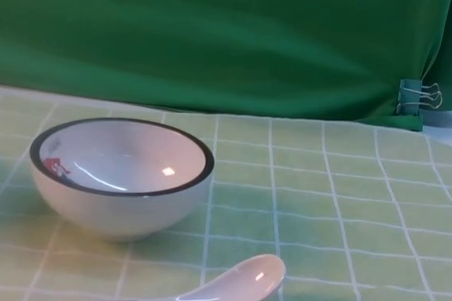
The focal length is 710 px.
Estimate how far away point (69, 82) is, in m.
0.636
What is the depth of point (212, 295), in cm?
37.1
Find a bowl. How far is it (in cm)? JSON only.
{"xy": [122, 169], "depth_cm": 45.4}
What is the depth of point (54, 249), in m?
0.403
